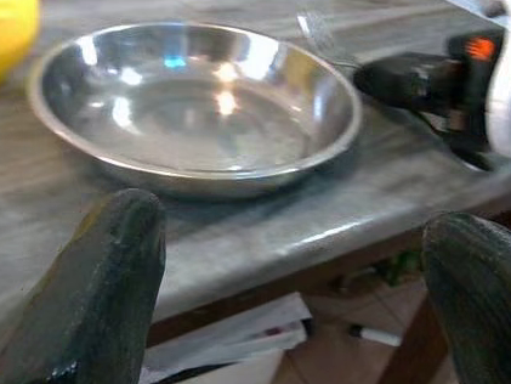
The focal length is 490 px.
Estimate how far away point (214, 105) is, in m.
0.288
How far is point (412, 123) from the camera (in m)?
0.307
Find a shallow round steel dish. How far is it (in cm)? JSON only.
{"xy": [197, 106], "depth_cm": 28.4}
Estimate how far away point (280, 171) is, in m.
0.204
